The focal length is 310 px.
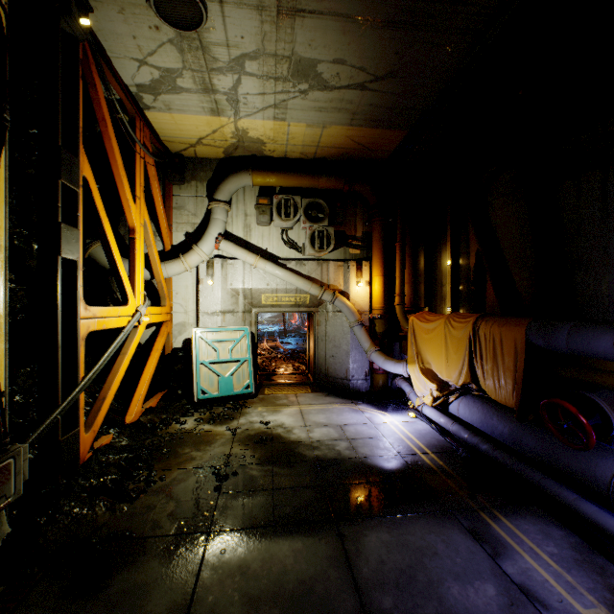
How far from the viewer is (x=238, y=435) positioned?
20.7ft

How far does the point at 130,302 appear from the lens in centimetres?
644

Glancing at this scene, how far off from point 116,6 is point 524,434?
30.0 ft

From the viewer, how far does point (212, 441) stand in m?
5.98

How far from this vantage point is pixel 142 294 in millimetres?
7027

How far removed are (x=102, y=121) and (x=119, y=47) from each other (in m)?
1.28

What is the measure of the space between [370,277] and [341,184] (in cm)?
303

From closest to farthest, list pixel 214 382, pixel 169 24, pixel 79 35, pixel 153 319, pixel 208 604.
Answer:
pixel 208 604
pixel 79 35
pixel 169 24
pixel 153 319
pixel 214 382

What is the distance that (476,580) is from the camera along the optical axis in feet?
9.66

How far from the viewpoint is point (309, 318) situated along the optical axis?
11.6 meters

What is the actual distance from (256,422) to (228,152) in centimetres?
752

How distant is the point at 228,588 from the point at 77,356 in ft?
12.1

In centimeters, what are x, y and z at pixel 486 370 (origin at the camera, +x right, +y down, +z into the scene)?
(341, 121, 582)

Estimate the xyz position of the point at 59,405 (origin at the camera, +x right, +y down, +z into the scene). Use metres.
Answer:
(-3.36, 1.34, 4.18)

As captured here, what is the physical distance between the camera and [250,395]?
29.8 ft

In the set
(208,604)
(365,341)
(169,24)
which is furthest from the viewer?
(365,341)

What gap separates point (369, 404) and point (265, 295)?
4.39 meters

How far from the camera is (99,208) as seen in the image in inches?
206

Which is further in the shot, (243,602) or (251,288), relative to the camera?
(251,288)

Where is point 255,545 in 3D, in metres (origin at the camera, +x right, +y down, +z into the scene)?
(-0.57, 2.63, 3.38)

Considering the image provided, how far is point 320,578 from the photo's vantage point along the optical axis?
2977 millimetres

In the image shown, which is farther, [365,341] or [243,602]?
[365,341]

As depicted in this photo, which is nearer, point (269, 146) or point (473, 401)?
point (473, 401)
